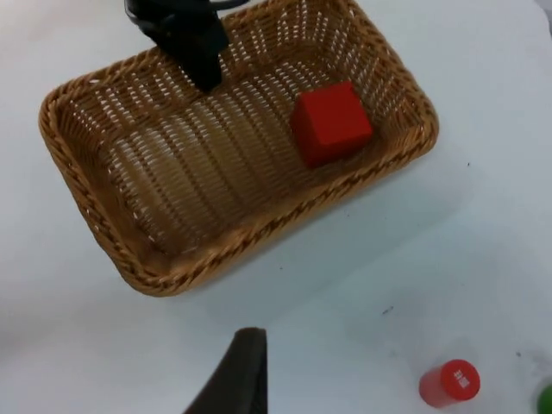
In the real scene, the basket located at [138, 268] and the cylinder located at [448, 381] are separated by 23.8 cm, point to point.
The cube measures 7.0 cm across.
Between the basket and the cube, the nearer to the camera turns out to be the basket.
